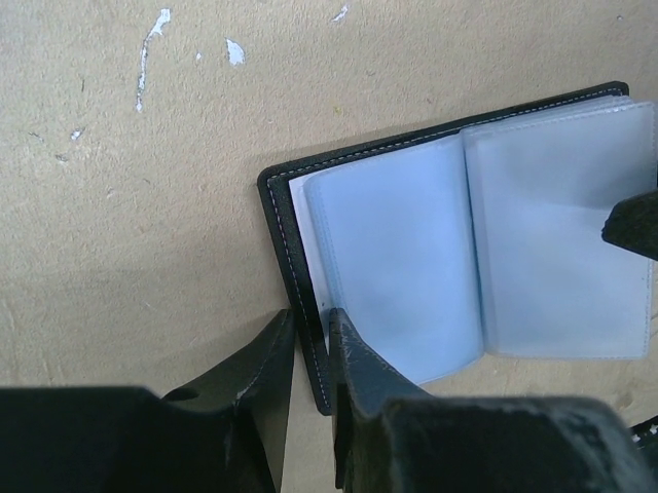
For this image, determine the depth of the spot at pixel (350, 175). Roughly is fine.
14cm.
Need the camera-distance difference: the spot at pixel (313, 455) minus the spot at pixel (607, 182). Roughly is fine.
4cm.
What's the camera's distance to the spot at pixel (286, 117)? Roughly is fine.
13cm.
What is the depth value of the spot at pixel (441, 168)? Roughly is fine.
15cm.
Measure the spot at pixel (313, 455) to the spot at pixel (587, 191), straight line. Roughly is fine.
15cm.
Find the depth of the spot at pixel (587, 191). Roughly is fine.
14cm.
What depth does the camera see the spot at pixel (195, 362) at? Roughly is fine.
15cm.
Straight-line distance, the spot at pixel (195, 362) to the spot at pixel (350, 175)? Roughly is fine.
9cm.
